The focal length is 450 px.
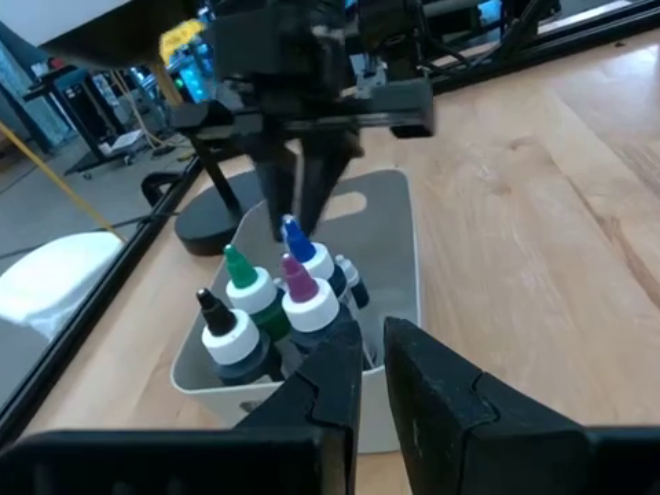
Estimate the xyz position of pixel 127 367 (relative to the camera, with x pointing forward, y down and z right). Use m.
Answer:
(0.400, 0.109, -0.184)

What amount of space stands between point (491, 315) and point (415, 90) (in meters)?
0.16

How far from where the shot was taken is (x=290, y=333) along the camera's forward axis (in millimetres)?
239

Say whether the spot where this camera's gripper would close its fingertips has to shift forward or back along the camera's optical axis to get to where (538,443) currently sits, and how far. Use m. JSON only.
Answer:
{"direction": "back", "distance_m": 0.067}

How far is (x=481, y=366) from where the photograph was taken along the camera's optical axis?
280 millimetres

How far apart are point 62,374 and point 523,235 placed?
1.452ft

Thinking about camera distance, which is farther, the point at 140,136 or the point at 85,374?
the point at 140,136

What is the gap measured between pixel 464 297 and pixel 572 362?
88 millimetres

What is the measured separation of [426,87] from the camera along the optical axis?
0.860ft

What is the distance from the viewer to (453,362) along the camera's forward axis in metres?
0.08

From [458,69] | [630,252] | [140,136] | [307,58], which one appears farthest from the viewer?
[140,136]

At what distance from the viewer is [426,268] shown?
1.221ft

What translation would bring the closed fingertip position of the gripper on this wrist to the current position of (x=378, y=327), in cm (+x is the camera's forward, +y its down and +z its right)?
(22.6, 4.0, 2.8)

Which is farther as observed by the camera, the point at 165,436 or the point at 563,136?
the point at 563,136

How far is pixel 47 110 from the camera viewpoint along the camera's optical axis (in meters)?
5.22

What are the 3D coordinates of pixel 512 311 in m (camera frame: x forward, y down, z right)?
(0.307, 0.044, 0.126)

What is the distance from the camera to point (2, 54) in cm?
463.9

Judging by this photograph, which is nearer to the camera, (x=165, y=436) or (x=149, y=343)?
(x=165, y=436)

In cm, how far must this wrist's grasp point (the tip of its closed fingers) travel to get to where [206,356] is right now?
18.8

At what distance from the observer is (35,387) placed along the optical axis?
40.2 centimetres

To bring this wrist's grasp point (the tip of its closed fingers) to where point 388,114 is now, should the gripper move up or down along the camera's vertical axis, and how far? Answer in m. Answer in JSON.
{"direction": "up", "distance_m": 0.099}

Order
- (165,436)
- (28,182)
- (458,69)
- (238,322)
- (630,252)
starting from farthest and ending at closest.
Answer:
1. (28,182)
2. (458,69)
3. (630,252)
4. (238,322)
5. (165,436)

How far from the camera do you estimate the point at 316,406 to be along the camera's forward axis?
63 millimetres

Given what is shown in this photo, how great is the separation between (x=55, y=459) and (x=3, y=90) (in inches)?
240.40

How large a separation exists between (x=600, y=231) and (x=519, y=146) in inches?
6.73

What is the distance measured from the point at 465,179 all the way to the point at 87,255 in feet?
3.83

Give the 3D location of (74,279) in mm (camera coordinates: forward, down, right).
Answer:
(1171, 86, -677)
